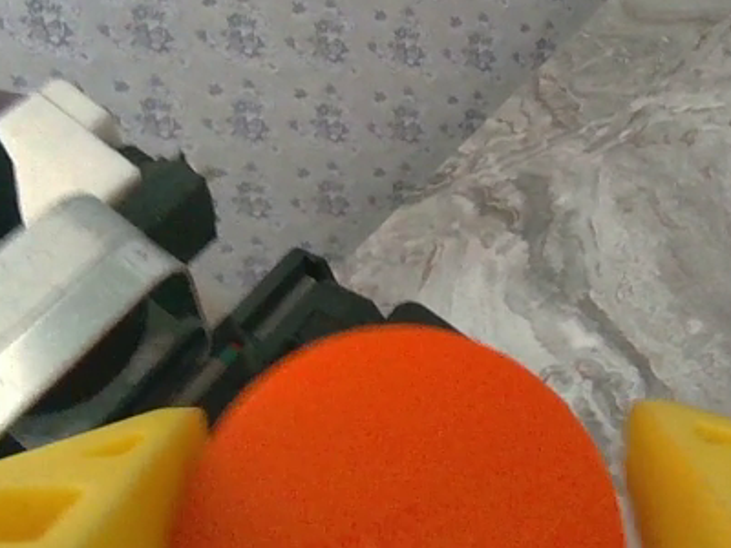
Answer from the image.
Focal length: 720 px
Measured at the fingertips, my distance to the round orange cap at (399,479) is 1.9 cm.
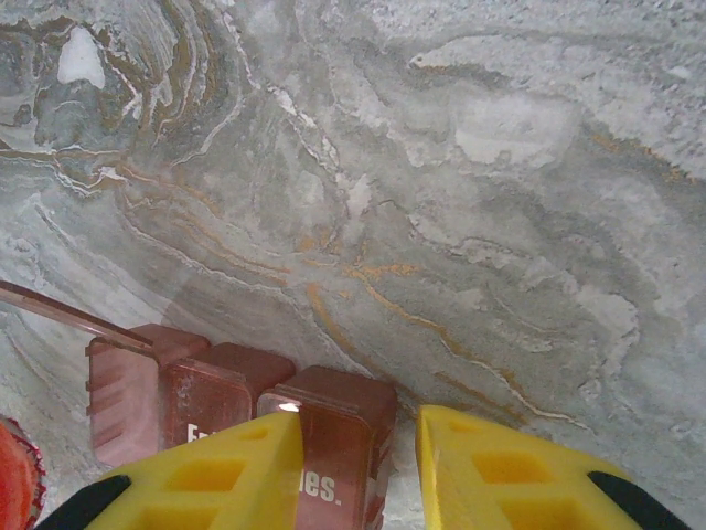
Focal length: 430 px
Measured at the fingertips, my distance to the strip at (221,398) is 3.5 cm.
